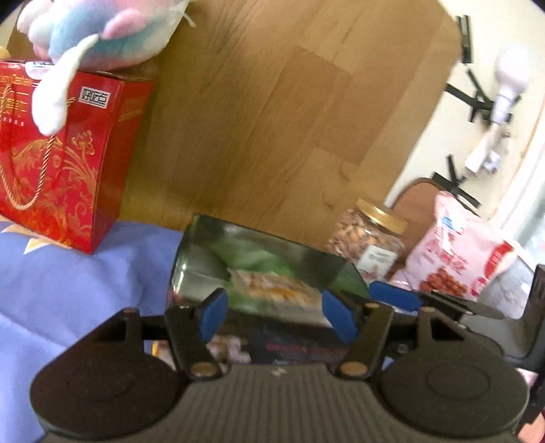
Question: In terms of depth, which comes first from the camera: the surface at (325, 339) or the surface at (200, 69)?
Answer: the surface at (325, 339)

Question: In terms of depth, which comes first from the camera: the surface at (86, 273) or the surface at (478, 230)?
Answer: the surface at (86, 273)

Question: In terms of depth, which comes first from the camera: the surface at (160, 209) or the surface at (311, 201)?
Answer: the surface at (160, 209)

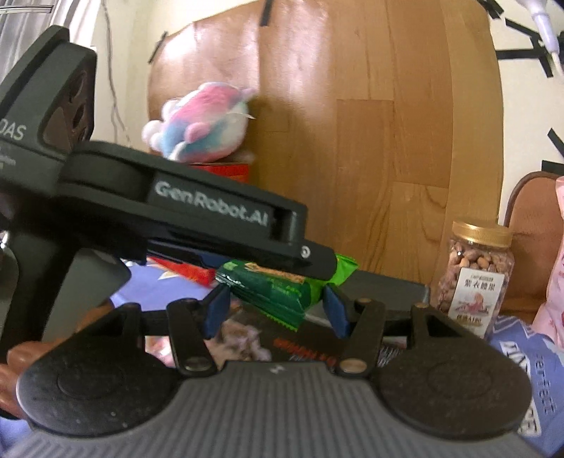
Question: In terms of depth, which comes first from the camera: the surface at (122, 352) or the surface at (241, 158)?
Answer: the surface at (122, 352)

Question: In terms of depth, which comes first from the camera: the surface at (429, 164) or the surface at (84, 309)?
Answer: the surface at (84, 309)

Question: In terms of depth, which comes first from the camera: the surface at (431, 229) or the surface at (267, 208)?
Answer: the surface at (267, 208)

